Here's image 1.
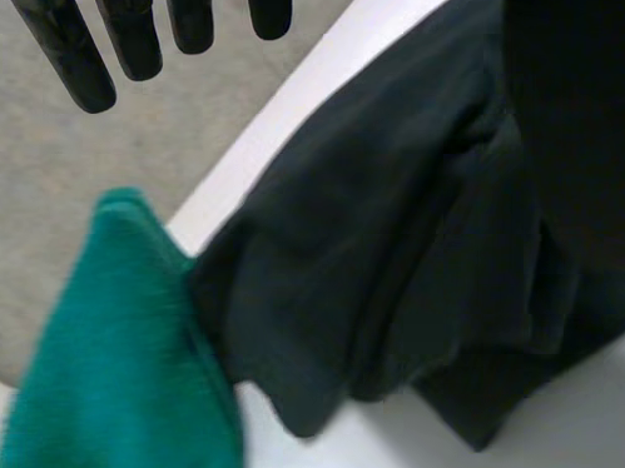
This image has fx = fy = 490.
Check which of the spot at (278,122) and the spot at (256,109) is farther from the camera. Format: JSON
{"answer": "spot at (256,109)"}
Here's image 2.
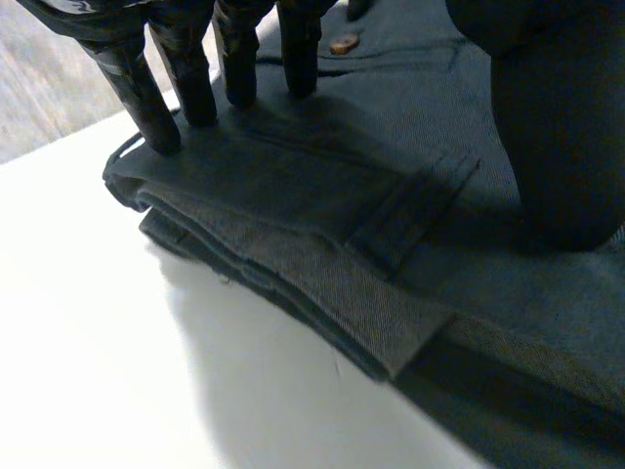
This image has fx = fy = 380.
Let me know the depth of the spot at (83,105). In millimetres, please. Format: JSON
{"answer_mm": 533}
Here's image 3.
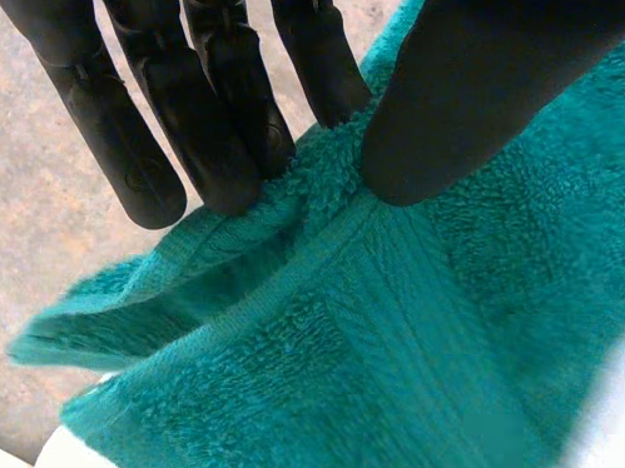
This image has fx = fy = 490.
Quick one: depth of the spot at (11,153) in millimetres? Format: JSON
{"answer_mm": 549}
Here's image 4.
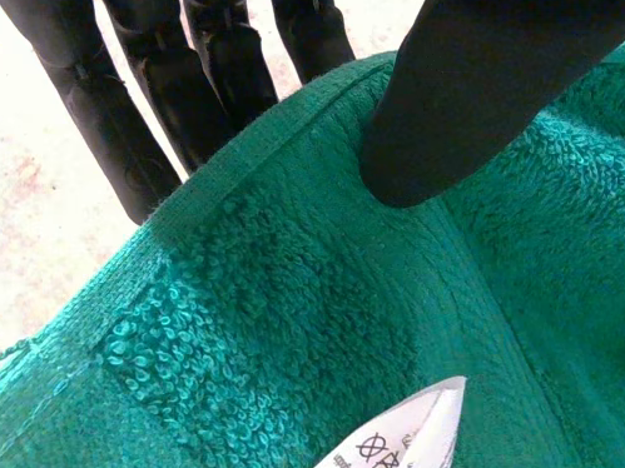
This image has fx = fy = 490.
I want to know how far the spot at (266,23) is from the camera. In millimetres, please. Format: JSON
{"answer_mm": 685}
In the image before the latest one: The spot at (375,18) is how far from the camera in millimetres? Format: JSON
{"answer_mm": 716}
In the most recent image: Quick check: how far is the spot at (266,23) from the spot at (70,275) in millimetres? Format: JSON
{"answer_mm": 440}
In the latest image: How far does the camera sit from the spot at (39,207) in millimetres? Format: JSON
{"answer_mm": 613}
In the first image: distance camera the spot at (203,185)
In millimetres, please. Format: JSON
{"answer_mm": 651}
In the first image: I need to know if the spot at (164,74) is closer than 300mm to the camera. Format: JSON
{"answer": false}
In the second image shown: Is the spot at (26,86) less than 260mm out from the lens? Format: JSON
{"answer": false}
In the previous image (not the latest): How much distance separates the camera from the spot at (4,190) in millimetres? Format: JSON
{"answer_mm": 554}
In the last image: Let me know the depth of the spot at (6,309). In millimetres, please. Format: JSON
{"answer_mm": 612}
